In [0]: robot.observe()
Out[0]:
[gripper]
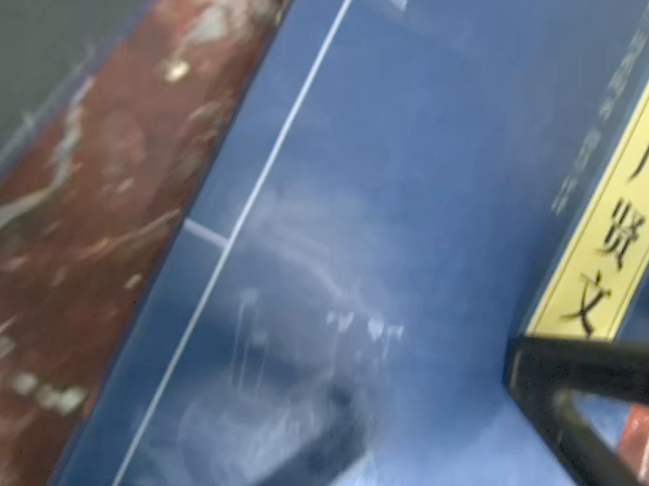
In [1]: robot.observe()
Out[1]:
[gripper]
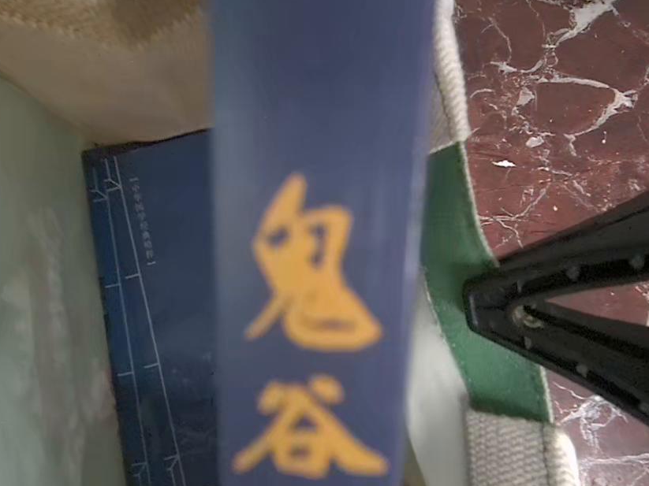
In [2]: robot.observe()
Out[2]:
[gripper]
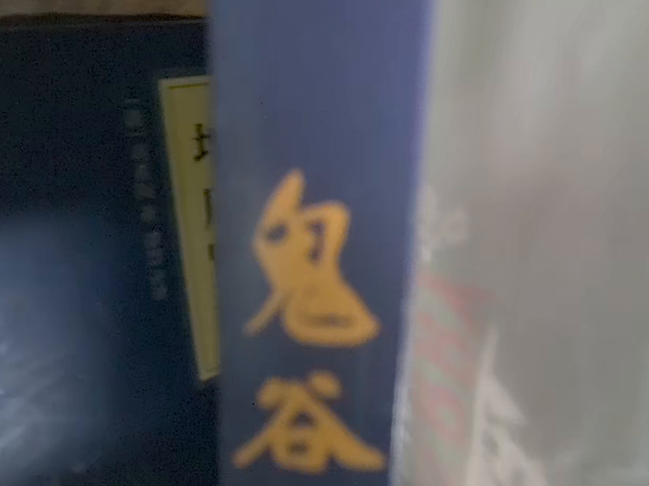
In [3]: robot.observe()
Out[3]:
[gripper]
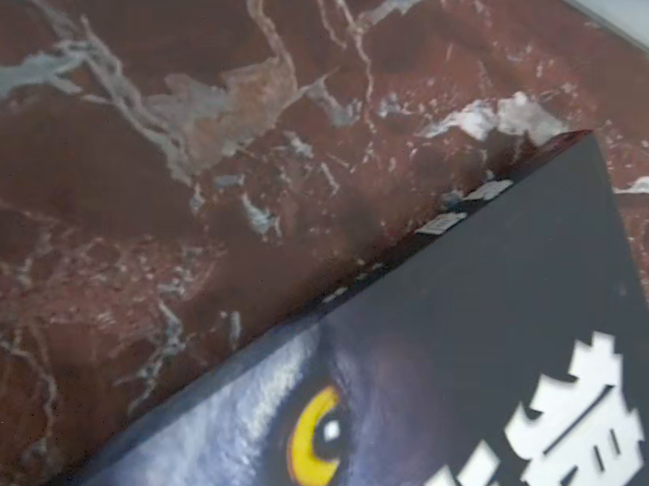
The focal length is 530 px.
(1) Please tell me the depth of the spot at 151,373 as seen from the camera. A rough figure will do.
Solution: 111 mm.
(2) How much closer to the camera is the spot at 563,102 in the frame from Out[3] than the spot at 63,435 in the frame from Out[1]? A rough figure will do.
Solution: 67 mm.
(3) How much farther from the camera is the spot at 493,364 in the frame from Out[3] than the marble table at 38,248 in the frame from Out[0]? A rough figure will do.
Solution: 49 mm.
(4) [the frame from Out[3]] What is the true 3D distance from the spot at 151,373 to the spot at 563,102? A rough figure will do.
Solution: 138 mm.
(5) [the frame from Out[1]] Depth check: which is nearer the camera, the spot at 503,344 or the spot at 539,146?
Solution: The spot at 503,344.
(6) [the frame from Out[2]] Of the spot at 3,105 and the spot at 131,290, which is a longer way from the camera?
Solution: The spot at 131,290.
